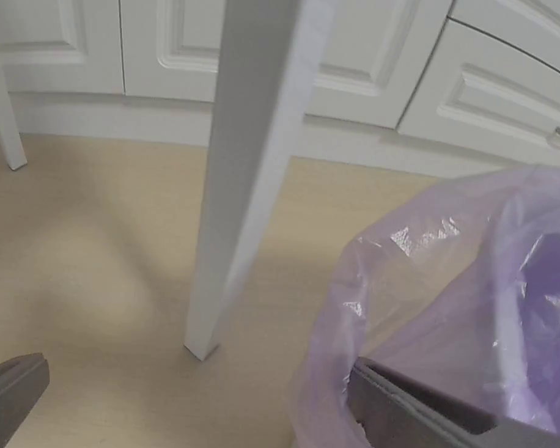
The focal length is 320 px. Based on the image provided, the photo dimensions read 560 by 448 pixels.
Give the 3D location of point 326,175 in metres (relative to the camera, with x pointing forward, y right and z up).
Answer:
(0.508, 0.075, 0.076)

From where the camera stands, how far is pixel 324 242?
1.362ft

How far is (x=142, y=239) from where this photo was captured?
0.34 metres

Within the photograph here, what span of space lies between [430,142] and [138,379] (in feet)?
1.76

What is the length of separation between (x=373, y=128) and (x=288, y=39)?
444 millimetres

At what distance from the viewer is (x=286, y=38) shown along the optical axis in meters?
0.08

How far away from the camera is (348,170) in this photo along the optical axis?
53.1 centimetres

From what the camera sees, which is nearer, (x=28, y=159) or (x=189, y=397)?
(x=189, y=397)

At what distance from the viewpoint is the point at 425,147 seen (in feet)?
1.73

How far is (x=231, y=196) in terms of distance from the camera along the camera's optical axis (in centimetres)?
12.2

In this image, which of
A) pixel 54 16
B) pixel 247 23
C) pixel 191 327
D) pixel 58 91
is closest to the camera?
pixel 247 23

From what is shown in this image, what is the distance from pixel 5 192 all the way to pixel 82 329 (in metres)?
0.24

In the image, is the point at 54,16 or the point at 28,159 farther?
the point at 28,159

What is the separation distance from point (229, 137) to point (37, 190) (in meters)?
0.38

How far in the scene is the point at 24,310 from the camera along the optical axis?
0.788 feet

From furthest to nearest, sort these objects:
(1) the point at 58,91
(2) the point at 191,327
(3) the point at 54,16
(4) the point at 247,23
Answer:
(1) the point at 58,91
(3) the point at 54,16
(2) the point at 191,327
(4) the point at 247,23

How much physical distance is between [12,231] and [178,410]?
0.28 metres

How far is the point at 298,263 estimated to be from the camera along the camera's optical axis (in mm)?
381

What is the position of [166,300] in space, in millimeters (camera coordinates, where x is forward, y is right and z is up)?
(299, -110, -78)

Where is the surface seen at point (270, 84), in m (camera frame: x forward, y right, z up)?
(0.086, -0.001, 0.039)

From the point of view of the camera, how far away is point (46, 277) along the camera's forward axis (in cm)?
27.0
